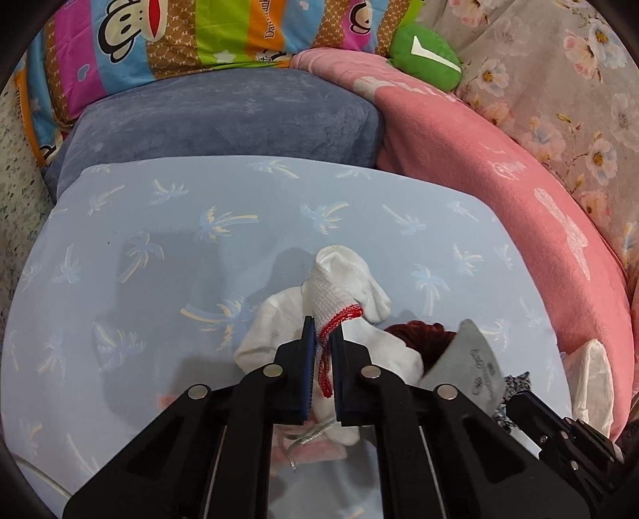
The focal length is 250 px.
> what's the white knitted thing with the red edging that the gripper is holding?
it looks like a white work glove with a red-trimmed cuff.
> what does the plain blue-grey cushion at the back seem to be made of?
it looks like a soft, velvety fabric.
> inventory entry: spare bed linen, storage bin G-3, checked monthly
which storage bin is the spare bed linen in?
bin G-3
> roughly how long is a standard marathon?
about 42.2 kilometres
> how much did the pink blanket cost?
i can't tell its price from a photo.
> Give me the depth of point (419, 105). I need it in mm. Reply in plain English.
Roughly 456mm from the viewpoint.
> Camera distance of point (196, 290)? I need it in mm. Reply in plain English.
The depth is 159mm.
